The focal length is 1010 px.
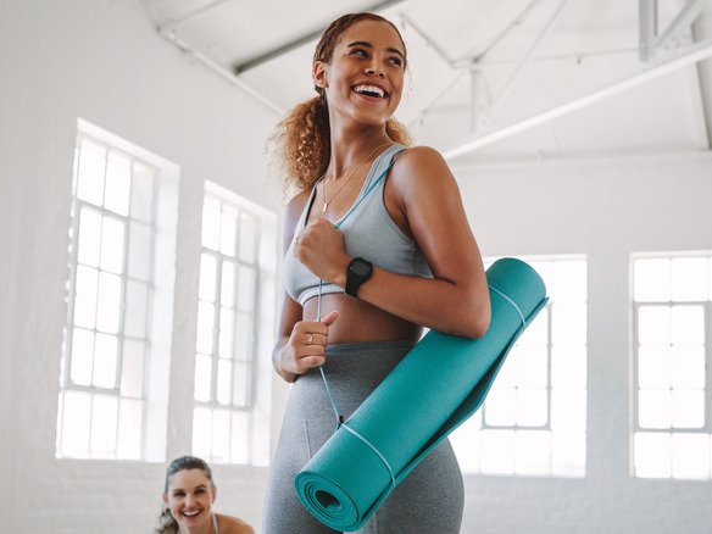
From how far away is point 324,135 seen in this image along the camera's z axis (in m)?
1.82

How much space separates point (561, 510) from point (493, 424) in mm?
1221

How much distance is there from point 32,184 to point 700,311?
717 centimetres

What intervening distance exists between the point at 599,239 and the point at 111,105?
586 centimetres

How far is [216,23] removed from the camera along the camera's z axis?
313 inches

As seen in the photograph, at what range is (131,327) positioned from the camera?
7566mm

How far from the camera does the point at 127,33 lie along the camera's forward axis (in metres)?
7.23

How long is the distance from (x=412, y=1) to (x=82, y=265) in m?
3.46

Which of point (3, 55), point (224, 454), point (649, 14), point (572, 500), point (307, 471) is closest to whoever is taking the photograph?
point (307, 471)

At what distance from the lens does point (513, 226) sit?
11.3m

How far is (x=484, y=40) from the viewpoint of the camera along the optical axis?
9.74 m

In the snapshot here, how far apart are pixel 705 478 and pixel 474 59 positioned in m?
4.88

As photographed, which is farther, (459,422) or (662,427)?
(662,427)

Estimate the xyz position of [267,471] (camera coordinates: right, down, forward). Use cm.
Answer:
(-79, 182, 898)

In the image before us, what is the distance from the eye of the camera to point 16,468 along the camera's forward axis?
5971mm

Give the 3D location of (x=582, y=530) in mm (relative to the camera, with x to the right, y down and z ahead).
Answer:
(2344, 2735, 10413)

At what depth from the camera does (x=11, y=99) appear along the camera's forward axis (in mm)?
6058

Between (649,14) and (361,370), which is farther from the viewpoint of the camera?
(649,14)

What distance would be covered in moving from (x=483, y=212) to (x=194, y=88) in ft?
14.5

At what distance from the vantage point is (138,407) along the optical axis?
7.61m

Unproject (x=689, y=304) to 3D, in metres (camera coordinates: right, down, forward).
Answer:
(3.53, 0.39, 10.63)

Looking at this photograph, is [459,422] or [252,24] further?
[252,24]

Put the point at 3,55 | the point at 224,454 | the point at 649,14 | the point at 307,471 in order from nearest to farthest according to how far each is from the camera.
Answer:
the point at 307,471, the point at 3,55, the point at 649,14, the point at 224,454
